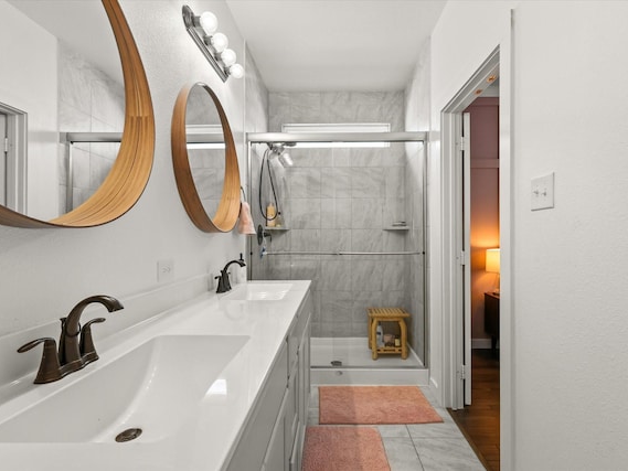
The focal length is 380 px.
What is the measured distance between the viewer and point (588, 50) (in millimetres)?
1045

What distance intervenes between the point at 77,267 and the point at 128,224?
274 millimetres

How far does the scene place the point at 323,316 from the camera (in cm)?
322

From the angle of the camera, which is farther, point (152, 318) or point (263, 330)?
point (152, 318)

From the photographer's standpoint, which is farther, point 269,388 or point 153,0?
point 153,0

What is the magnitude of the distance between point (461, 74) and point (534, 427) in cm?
175

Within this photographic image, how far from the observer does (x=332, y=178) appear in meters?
3.13

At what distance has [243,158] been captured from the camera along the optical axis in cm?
287

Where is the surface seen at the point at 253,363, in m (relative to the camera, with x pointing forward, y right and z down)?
(0.90, -0.14, 0.30)

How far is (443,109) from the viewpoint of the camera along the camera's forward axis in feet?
8.08

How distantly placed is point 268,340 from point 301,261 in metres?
2.09

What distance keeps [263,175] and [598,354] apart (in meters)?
2.56

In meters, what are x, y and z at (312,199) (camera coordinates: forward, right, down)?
(3.16, -0.01, -0.30)

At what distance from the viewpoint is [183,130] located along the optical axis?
5.48 feet

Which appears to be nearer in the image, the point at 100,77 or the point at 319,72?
the point at 100,77

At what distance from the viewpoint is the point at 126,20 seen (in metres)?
1.26

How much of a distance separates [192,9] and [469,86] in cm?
148

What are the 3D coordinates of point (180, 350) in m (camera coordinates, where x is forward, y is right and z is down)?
(1.14, -0.39, 0.34)

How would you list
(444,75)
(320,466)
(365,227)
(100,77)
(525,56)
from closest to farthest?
(100,77) < (525,56) < (320,466) < (444,75) < (365,227)

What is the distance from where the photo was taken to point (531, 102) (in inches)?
53.1

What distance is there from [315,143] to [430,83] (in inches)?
38.8

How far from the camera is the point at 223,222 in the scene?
220 centimetres

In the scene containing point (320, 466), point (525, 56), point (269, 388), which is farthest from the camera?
point (320, 466)
